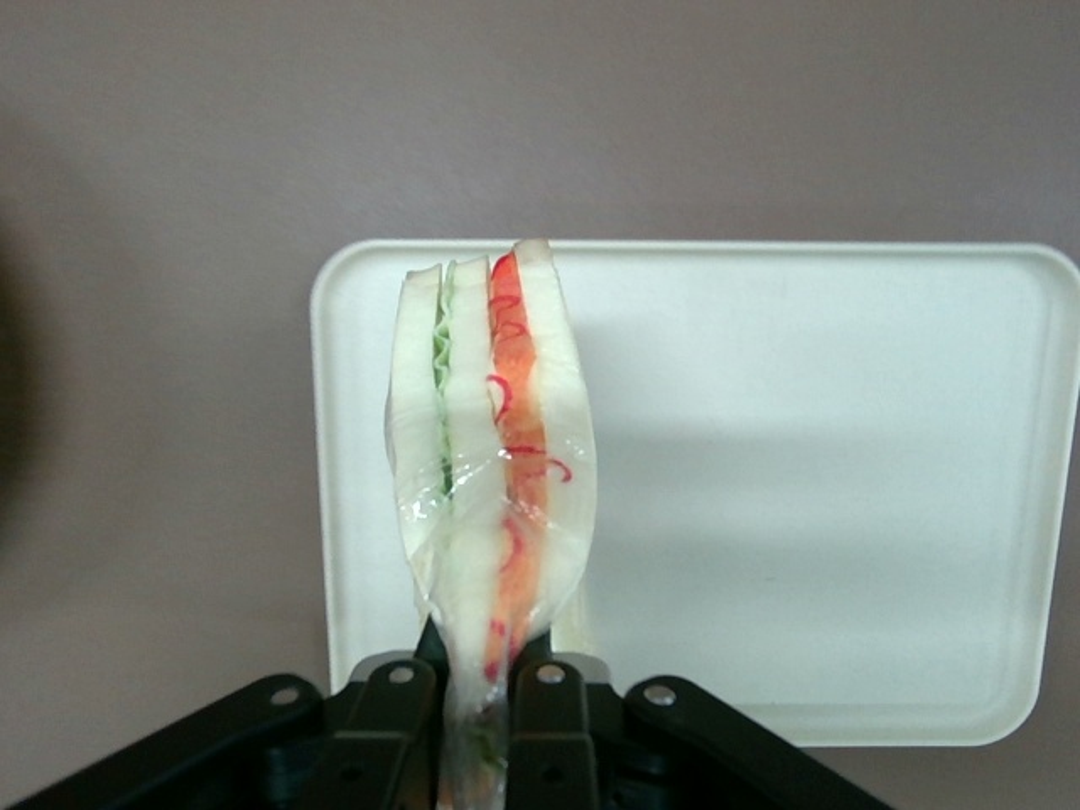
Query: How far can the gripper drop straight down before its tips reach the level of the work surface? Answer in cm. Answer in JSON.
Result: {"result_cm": 17.8}
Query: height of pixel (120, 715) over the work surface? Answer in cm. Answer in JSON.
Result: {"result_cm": 0.0}
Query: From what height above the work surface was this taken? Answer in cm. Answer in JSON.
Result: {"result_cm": 33.1}
